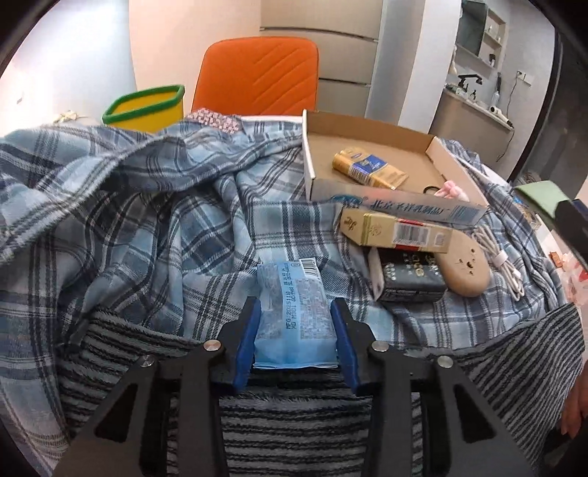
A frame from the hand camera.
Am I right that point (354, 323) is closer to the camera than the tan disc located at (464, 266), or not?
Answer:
yes
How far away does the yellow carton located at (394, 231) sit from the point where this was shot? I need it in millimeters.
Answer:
I'd estimate 154 millimeters.
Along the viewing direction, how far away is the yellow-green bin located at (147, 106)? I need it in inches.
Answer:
Its depth is about 9.0 inches.
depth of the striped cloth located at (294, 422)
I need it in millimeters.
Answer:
The depth is 82 millimeters.
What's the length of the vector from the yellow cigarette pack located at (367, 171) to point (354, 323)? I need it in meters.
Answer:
Approximately 0.201 meters.
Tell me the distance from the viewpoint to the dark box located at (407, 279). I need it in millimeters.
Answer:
Roughly 156 millimeters.
